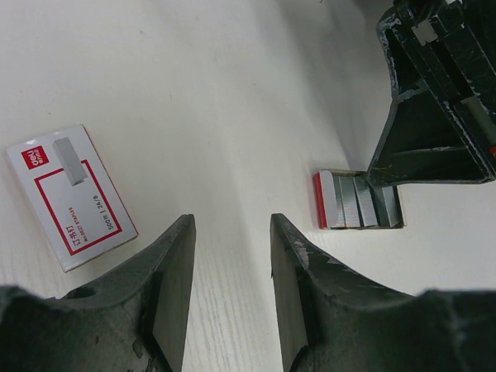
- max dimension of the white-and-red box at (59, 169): 0.068 m
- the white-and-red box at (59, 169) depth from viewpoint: 0.181 m
